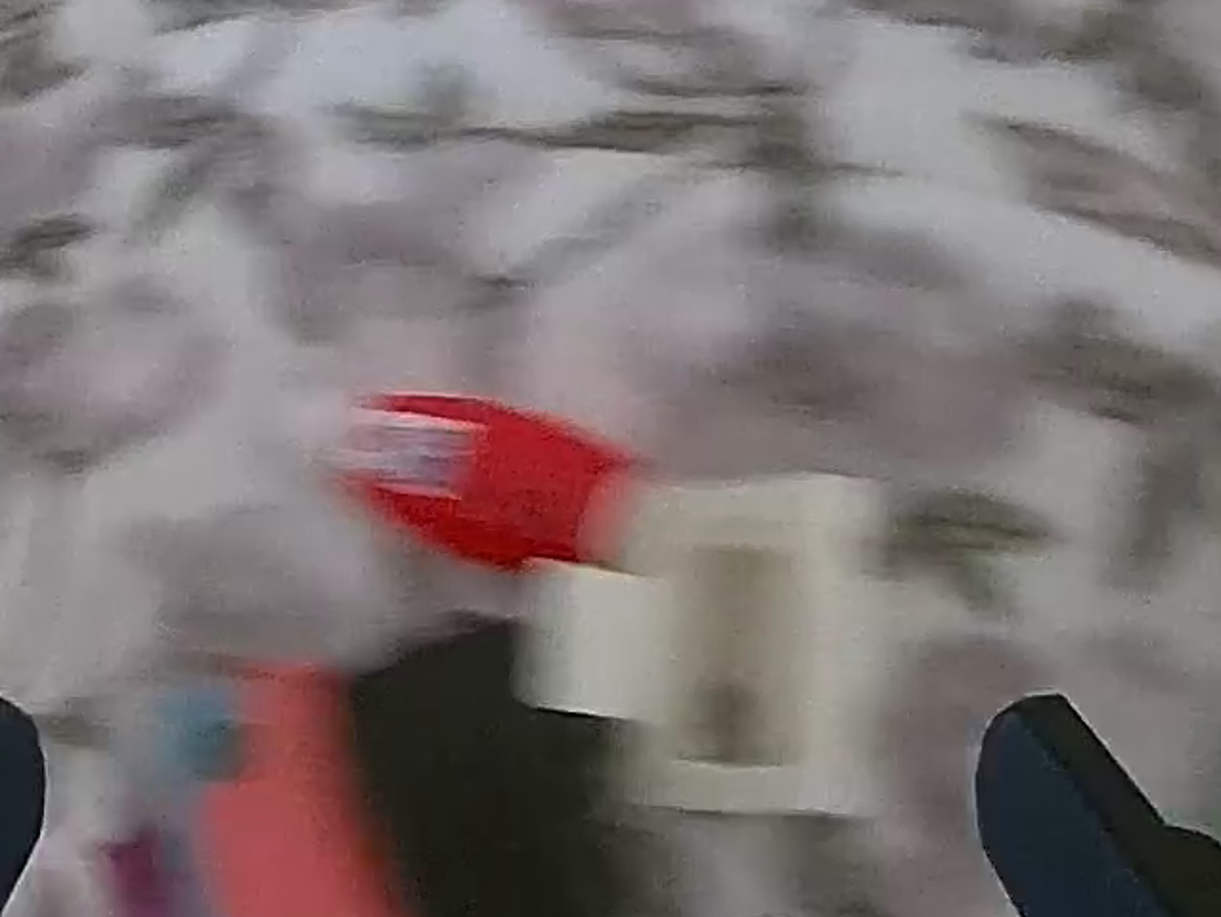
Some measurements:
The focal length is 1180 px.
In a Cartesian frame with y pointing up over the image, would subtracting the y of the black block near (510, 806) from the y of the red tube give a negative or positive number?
positive
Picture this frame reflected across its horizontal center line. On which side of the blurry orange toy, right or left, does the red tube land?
right
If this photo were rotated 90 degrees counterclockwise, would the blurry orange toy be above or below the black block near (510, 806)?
below
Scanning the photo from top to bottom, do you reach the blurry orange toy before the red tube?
no
